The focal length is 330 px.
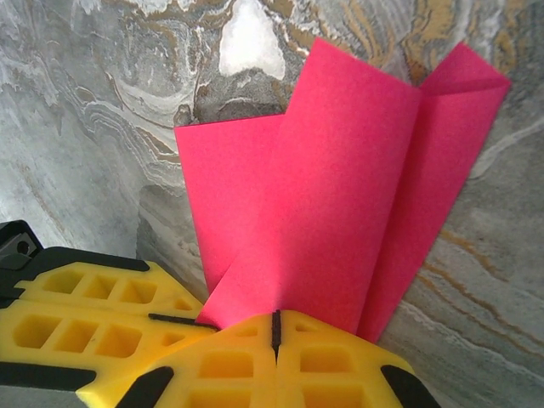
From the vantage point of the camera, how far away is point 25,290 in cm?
10.3

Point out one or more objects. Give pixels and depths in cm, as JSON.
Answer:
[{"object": "lifted paper", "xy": [340, 187], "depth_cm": 6.9}]

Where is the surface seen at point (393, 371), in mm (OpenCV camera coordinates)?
(22, 31, 61)

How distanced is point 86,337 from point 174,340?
0.087 ft

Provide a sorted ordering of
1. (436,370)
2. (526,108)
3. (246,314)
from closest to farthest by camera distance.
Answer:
(526,108) → (436,370) → (246,314)

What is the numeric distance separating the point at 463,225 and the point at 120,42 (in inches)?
4.59

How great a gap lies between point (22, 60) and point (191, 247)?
146 mm

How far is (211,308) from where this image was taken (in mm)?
103

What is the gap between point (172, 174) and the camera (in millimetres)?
113

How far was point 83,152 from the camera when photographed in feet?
0.51

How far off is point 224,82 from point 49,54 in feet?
0.37

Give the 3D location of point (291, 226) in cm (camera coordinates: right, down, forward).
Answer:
(0.4, 0.5, 8.0)

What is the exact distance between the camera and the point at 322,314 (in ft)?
0.27

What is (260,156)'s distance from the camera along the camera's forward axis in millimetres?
83

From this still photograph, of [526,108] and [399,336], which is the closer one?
[526,108]

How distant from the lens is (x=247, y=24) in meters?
0.08

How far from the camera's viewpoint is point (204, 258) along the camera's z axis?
11.2cm

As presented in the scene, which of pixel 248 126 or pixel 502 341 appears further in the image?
pixel 248 126
